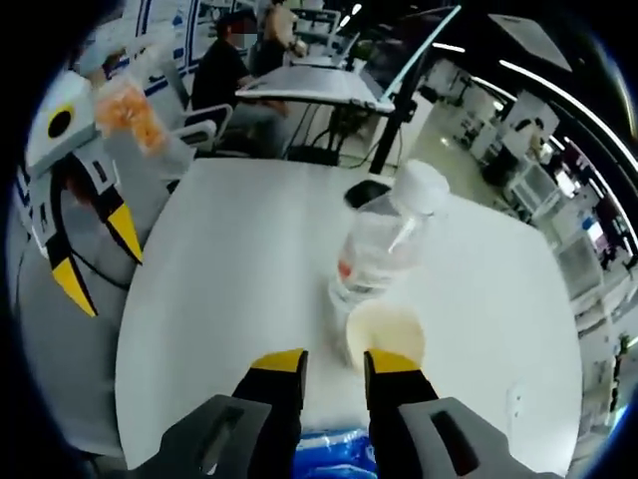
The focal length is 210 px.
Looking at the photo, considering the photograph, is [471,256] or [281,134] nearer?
[471,256]

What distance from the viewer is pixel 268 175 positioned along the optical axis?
13.56 inches

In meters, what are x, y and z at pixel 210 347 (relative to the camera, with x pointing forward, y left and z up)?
(0.181, 0.127, -0.104)

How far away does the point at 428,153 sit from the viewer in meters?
2.355

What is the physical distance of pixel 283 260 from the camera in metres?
0.258

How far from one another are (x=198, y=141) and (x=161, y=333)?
1.090m

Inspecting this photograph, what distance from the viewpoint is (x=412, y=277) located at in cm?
28.4

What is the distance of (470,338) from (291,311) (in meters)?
0.259

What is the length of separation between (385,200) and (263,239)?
18.5 cm

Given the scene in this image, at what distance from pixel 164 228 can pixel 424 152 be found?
2.827 m

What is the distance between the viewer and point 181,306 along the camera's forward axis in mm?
195

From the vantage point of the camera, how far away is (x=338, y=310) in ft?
0.777

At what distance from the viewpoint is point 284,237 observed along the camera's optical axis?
0.278 meters

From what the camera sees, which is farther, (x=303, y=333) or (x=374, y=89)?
(x=374, y=89)

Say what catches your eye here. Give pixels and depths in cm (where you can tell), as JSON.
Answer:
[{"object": "person", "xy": [224, 70]}, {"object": "cup", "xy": [386, 334], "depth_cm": 15.6}, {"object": "table", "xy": [179, 269], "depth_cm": 21.8}]

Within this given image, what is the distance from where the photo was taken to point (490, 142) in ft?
7.792

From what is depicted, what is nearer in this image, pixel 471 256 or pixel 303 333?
pixel 303 333

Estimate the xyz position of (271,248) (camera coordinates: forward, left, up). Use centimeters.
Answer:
(26.4, 7.6, 0.1)
